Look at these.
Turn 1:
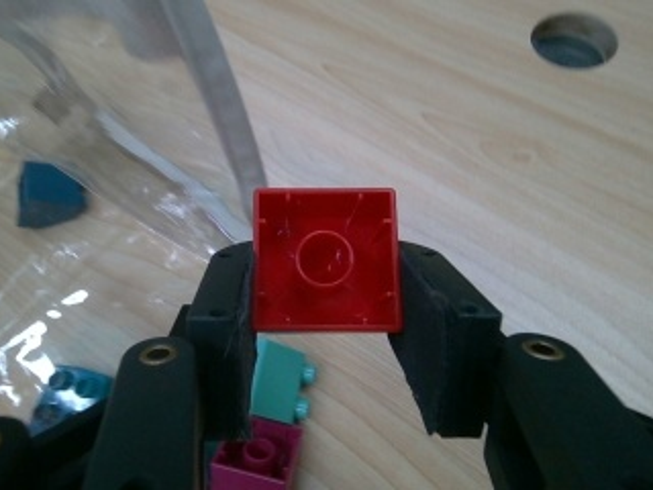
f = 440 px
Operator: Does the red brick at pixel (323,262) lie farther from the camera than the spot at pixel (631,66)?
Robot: No
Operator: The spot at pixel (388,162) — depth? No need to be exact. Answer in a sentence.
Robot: It's 26cm away.
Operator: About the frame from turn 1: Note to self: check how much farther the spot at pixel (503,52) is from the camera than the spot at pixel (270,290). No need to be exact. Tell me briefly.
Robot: Looks like 19cm.
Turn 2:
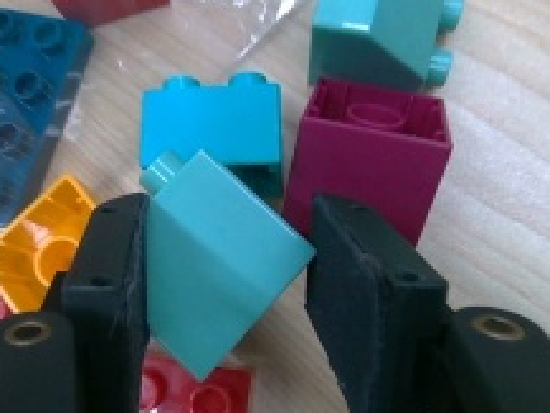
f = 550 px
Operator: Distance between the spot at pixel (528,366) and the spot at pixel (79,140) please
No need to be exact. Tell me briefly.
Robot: Close to 13cm.
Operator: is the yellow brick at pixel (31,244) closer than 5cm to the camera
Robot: No
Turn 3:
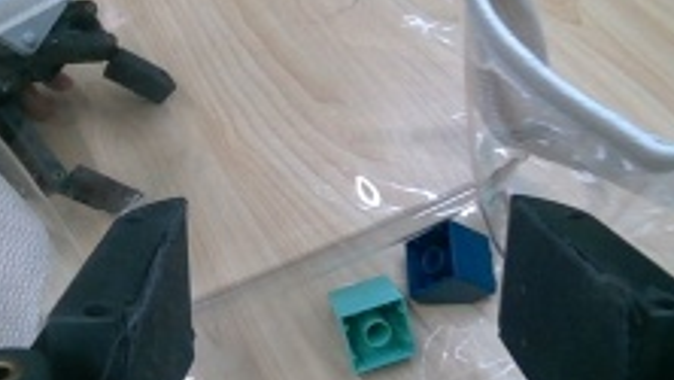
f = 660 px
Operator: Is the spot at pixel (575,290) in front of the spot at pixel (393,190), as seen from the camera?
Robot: Yes
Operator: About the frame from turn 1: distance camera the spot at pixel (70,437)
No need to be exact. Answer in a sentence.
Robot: It's 6cm away.
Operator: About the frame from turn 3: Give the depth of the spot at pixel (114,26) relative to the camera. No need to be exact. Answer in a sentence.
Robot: It's roughly 45cm from the lens.
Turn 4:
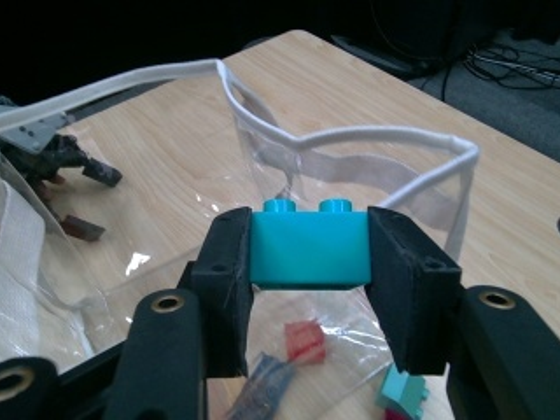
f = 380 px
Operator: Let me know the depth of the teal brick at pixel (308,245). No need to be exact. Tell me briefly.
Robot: Around 9cm.
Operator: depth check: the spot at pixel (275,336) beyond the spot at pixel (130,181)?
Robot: No
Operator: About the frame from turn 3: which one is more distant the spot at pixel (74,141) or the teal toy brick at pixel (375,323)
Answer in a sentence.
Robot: I'd go with the spot at pixel (74,141).
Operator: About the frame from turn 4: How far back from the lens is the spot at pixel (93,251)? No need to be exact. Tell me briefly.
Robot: 39cm from the camera.
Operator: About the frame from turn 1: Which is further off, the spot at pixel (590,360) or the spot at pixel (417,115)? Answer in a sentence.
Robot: The spot at pixel (417,115) is the more distant one.
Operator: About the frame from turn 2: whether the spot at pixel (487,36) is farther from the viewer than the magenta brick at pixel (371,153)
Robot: Yes
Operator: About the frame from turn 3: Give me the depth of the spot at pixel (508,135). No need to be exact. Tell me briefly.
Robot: Around 21cm.
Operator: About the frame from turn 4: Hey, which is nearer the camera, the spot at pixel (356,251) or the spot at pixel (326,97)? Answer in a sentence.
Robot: The spot at pixel (356,251) is the nearer one.
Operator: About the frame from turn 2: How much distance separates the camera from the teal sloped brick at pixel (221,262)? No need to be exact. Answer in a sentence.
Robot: The teal sloped brick at pixel (221,262) sits about 9cm away.
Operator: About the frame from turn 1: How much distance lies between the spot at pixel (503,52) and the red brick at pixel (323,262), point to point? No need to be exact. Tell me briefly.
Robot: 26cm or so.
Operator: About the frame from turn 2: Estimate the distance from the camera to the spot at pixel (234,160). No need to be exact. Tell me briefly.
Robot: Depth: 12cm.
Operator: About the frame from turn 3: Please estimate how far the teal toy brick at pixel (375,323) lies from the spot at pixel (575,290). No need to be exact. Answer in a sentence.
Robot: I'd say 24cm.
